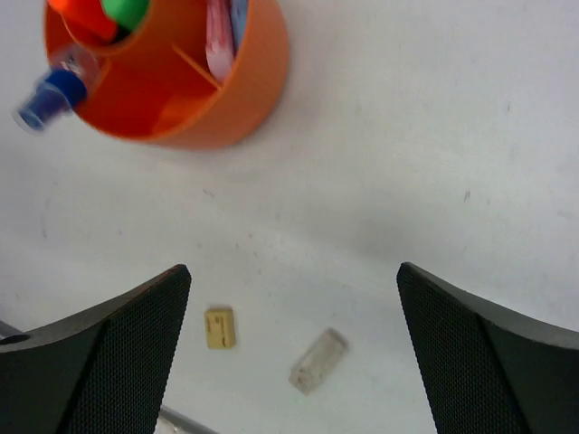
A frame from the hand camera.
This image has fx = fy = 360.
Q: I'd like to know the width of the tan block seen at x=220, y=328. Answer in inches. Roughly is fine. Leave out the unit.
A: 1
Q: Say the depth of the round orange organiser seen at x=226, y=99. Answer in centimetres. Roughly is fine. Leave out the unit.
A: 21
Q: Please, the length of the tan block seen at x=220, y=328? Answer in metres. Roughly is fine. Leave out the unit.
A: 0.03
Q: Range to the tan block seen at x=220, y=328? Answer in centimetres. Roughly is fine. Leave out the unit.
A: 30
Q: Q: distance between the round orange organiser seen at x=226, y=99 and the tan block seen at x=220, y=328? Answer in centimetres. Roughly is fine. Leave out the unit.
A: 19
